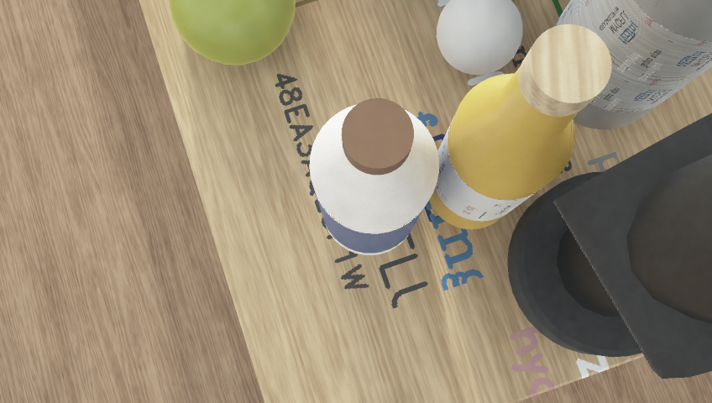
Question: From this vantage point, how far off is the bottle at pixel (518, 128), in inches? A rough figure will do. Answer in JSON.
Answer: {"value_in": 12}

Question: What's the distance from my viewpoint to the ball at pixel (479, 34), in inches? A rough figure will do. Answer in JSON.
Answer: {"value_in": 18}

Question: How far away does the surface at (404, 7) sit from the point where this was shot, in inches? A rough figure will do. Answer in JSON.
Answer: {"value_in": 20}

Question: Is the surface at (196, 290) at less than 26 inches from the camera? Answer in JSON.
Answer: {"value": false}

Question: What depth does the camera see the surface at (49, 175) at, in inches? A rough figure will do. Answer in JSON.
Answer: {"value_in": 47}

Question: What is the distance between the camera and the surface at (597, 7), in inches? A rough figure will do. Answer in JSON.
Answer: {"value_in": 15}

Question: Depth estimate for the surface at (366, 321), please. Report lengths in inches. A rough figure will do. Answer in JSON.
Answer: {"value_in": 18}

Question: Say the depth of the surface at (621, 68). Report lengths in inches. A rough figure will do. Answer in JSON.
Answer: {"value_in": 16}

